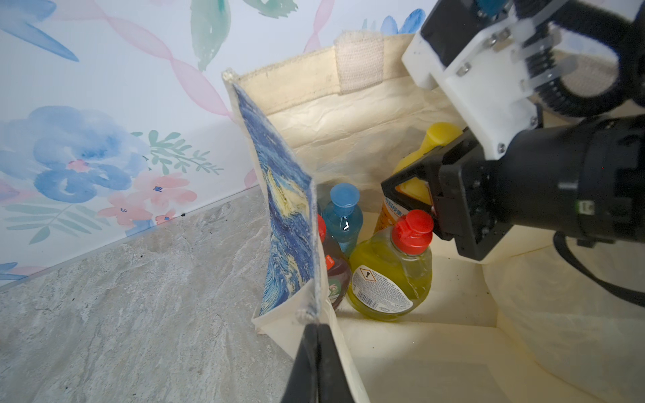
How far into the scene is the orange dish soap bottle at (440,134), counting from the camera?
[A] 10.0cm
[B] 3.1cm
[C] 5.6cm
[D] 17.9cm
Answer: [D] 17.9cm
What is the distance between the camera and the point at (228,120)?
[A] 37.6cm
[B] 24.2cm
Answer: [A] 37.6cm
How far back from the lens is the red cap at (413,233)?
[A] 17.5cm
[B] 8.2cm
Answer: [A] 17.5cm
